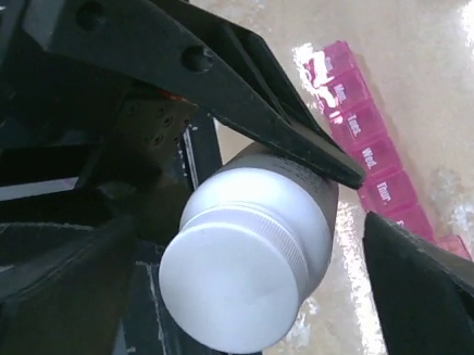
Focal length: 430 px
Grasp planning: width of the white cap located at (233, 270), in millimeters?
38mm
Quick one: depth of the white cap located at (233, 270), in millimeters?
110mm
